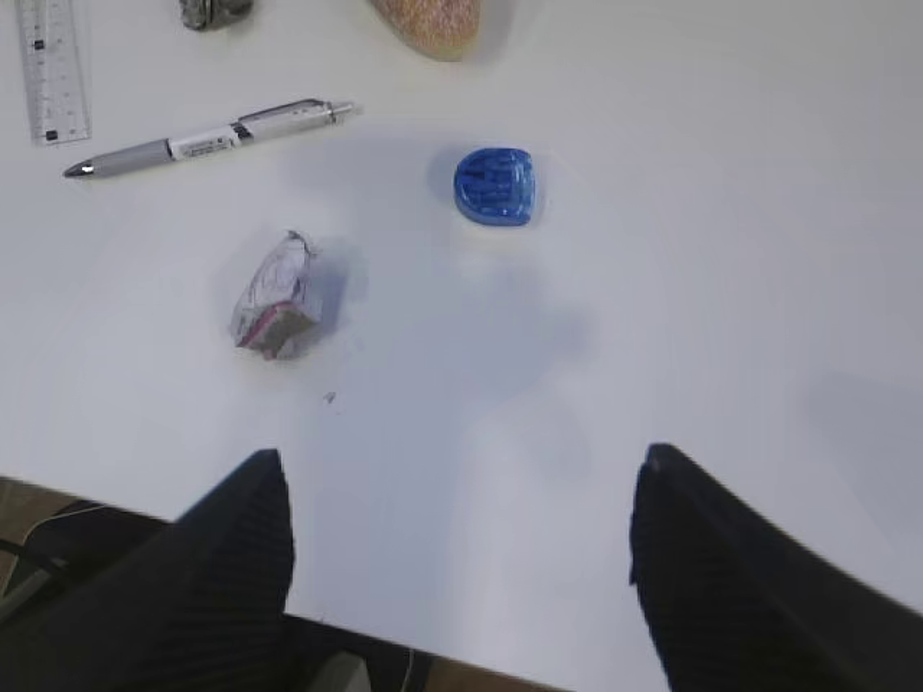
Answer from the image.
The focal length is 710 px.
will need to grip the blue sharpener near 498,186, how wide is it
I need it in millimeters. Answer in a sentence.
To fit around the blue sharpener near 498,186, the fingers should spread 40 millimeters.
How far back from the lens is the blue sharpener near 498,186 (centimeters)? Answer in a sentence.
The depth of the blue sharpener near 498,186 is 34.4 centimeters.
